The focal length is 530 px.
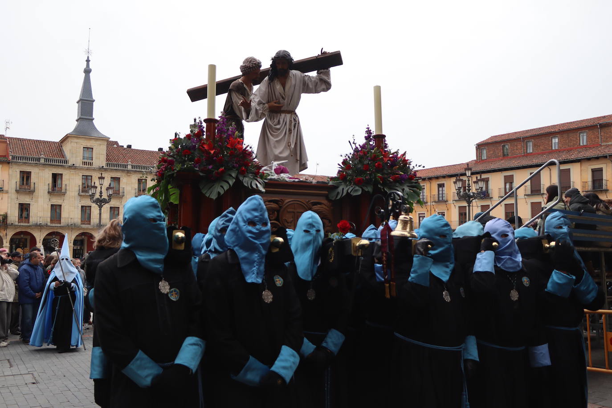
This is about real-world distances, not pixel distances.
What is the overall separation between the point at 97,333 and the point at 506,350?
3.27 metres

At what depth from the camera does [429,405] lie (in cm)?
391

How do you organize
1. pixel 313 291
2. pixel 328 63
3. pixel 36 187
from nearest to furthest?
pixel 313 291, pixel 328 63, pixel 36 187

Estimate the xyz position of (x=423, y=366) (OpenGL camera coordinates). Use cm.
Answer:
(90, -124, -402)

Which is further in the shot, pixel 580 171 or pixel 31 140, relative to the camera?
pixel 31 140

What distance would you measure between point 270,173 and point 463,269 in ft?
7.28

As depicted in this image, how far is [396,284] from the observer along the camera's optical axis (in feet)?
13.4

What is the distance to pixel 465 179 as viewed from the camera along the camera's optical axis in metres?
50.3

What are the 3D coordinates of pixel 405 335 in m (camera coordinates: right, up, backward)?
(0.79, -1.04, -4.17)

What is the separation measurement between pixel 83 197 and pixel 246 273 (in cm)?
5321

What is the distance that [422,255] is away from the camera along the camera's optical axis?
4047mm

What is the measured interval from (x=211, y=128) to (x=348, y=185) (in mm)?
1585

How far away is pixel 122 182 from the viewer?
53.1 metres

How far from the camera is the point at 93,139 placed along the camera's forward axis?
175 ft

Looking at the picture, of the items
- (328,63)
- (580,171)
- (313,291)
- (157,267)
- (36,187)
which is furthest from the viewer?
(36,187)

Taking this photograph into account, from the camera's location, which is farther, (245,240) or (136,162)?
(136,162)

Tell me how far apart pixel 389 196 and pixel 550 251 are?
197 cm

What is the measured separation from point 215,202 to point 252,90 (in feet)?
5.75

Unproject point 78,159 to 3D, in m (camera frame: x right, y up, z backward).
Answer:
(-22.57, 4.44, -52.38)

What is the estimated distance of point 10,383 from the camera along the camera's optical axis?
298 inches

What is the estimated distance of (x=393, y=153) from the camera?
605 cm

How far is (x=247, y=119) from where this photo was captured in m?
6.09

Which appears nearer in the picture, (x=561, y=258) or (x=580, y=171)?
(x=561, y=258)
